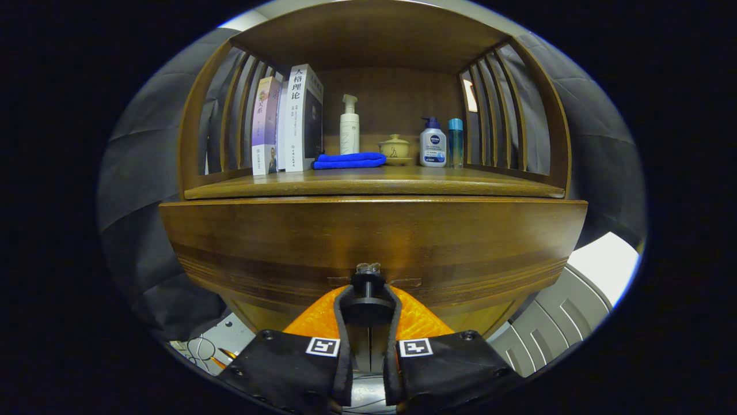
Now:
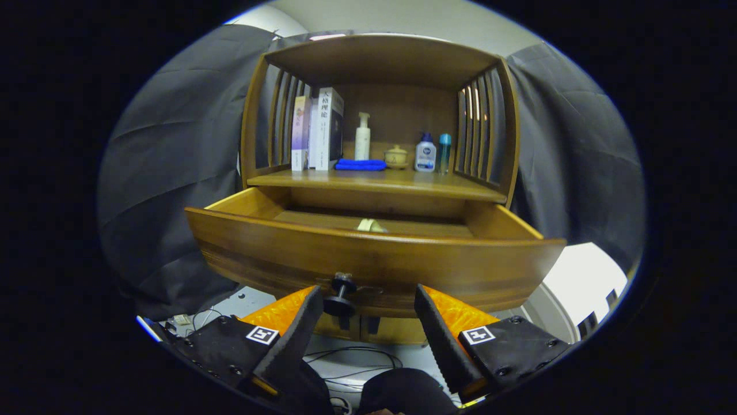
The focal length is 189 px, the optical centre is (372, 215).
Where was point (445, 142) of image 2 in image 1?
[456, 128]
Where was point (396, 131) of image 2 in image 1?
[390, 121]
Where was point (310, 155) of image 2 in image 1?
[278, 153]
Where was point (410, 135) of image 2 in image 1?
[408, 124]
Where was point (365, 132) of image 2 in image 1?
[353, 119]
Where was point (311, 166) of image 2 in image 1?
[280, 168]
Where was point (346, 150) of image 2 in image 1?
[328, 146]
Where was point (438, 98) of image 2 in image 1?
[437, 81]
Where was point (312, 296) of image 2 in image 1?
on the gripper
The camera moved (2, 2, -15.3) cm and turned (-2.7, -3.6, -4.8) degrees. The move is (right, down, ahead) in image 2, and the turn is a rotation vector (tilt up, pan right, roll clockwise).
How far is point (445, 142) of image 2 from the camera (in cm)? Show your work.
Match in image 1: (456, 128)
Lens distortion: too large to triangulate
Depth ~ 48.8 cm
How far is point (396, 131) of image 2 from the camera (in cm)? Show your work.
Match in image 1: (390, 121)
Lens distortion: too large to triangulate
Depth ~ 58.1 cm
